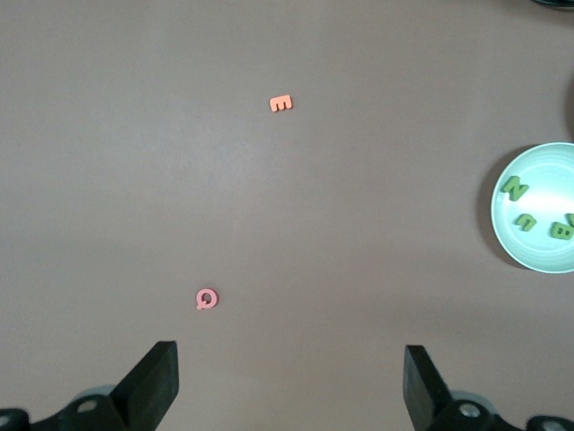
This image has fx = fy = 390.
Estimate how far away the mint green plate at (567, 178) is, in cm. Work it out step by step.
Physical span ≈ 19.6 cm
Opposite edges: (557, 143), (557, 272)
Span in the image = 272 - 143 = 129 px
Depth = focal length × physical span / span in the image = 390 × 19.6 / 129 = 59.3 cm
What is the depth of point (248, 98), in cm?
61.0
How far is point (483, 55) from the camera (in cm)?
59.5
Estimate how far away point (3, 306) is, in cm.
64.0
